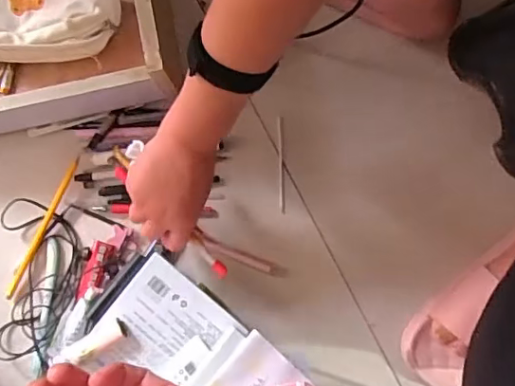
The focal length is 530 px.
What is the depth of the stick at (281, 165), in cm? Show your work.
Edge pixels: (280, 116), (283, 214)
True size parallel to the image plane ≈ 11.4 cm
Apparent size = √((283 - 280)² + (214 - 116)²) = 98 px
Depth = focal length × true size / apparent size = 530 × 11.4 / 98 = 61.7 cm
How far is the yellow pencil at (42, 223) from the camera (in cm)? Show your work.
Edge pixels: (77, 157), (7, 299)
True size parallel to the image plane ≈ 17.7 cm
Apparent size = √((77 - 7)² + (299 - 157)²) = 158 px
Depth = focal length × true size / apparent size = 530 × 17.7 / 158 = 59.4 cm
